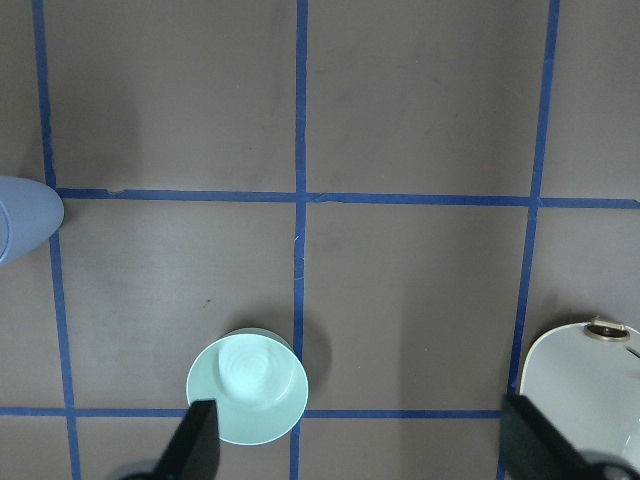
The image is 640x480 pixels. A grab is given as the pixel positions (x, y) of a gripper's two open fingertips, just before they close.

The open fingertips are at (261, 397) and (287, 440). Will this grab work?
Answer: Yes

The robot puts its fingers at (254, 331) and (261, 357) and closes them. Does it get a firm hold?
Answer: No

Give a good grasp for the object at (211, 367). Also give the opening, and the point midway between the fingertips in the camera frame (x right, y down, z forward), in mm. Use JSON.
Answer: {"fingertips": [[284, 384], [316, 391]], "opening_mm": 34, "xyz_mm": [-23, 155, 485]}

